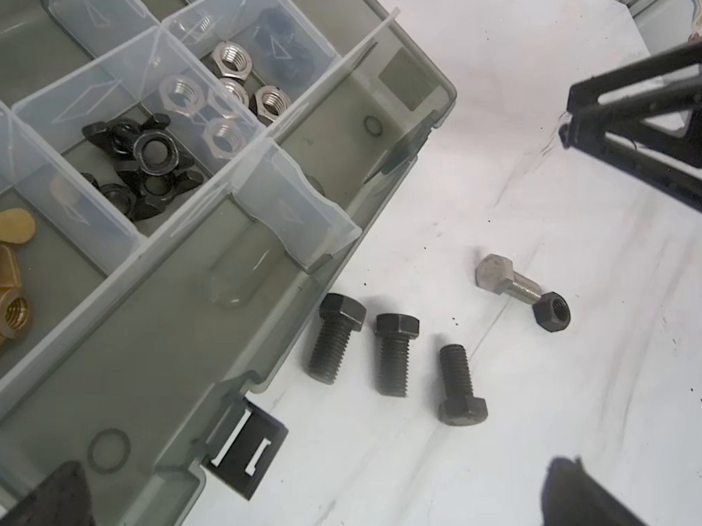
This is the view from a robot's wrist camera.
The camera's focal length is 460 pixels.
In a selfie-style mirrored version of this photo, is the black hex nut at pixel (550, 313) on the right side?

No.

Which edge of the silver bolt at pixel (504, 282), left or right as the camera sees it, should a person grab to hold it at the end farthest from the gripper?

Right.

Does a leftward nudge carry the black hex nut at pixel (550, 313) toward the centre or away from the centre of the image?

Toward the centre.

